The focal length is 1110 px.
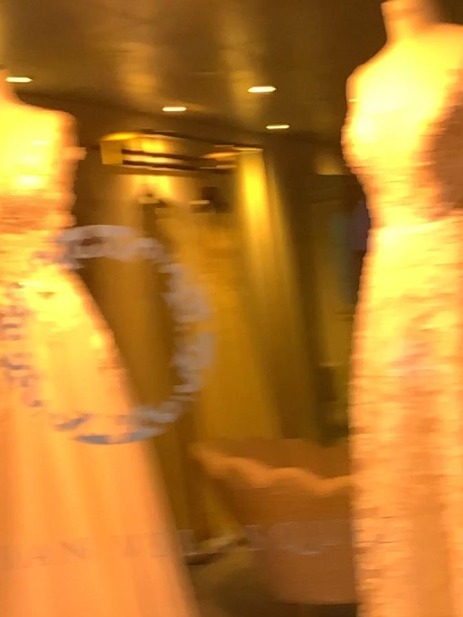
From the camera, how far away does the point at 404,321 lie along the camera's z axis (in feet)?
7.76

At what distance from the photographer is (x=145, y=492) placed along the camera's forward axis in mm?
2624

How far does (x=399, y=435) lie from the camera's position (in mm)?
2362

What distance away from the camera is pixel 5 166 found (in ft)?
8.45

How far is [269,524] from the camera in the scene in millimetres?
3481

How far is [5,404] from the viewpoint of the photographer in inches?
100

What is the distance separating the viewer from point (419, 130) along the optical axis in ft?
7.57

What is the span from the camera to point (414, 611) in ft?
7.62
